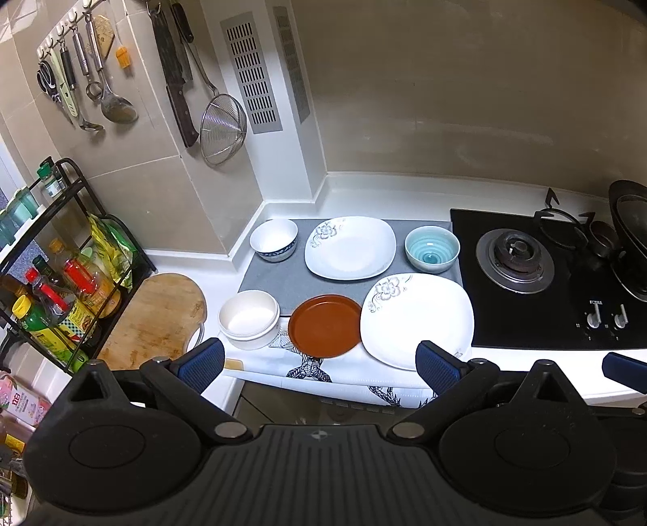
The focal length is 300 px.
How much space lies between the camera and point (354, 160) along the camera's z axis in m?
0.843

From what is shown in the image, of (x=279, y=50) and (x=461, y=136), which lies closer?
(x=279, y=50)

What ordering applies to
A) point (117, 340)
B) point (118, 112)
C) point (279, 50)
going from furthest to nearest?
point (117, 340), point (279, 50), point (118, 112)

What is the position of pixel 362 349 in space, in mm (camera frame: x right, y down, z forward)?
(76, 143, 539)

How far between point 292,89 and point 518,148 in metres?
0.617

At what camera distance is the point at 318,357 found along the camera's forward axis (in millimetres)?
540

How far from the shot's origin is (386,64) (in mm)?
600

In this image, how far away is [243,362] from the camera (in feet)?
1.824

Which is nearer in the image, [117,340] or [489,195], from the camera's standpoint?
[117,340]

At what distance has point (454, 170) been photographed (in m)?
0.772

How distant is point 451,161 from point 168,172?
72.2cm

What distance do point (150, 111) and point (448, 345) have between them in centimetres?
70.2

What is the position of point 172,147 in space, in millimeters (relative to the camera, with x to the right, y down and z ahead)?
(-286, -238, 493)

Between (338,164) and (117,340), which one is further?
(338,164)

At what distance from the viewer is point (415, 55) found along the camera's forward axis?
560 mm

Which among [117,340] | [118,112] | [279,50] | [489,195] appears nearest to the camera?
[118,112]

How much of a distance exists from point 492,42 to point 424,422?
80.1 centimetres

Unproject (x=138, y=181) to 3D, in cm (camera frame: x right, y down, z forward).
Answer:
(-42.1, -20.9, 57.9)

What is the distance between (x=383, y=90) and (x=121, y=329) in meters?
0.916

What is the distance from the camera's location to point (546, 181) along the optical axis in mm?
685

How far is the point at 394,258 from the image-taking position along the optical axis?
2.235ft

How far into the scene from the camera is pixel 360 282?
2.129ft

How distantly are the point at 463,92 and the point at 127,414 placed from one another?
82.6 centimetres
